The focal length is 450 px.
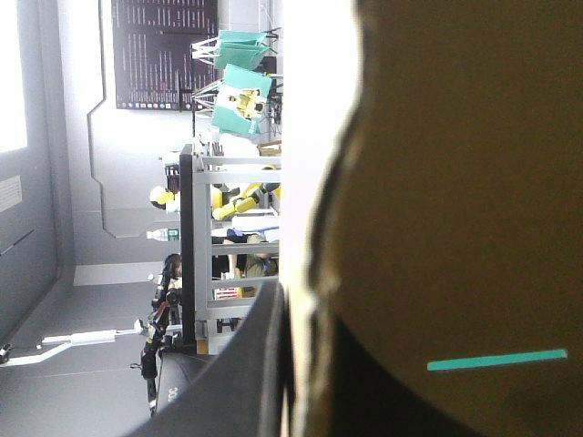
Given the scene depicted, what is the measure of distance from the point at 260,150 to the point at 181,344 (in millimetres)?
1895

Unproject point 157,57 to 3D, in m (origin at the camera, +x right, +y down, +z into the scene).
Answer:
(-1.438, -1.527, 4.992)

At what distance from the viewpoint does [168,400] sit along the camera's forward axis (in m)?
1.43

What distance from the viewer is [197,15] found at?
490.6 centimetres

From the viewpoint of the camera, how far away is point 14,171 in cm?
449.6

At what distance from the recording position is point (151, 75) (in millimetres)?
5045

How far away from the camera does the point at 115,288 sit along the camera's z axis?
5620 millimetres

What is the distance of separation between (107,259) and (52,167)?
4.348 feet

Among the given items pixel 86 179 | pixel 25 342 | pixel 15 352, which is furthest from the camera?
pixel 86 179

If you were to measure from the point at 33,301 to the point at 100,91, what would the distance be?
7.992 feet

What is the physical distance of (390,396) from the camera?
6.8 centimetres

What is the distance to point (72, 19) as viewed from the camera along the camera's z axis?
485.1 cm

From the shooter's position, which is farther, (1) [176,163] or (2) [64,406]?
(2) [64,406]

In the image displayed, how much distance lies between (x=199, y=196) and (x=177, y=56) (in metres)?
3.71

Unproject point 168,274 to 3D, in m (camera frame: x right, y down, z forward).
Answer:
(-0.689, 0.453, 2.602)

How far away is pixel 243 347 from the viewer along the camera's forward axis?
0.275 feet

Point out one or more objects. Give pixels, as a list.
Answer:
- board (455, 182)

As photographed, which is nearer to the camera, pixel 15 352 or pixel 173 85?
pixel 15 352
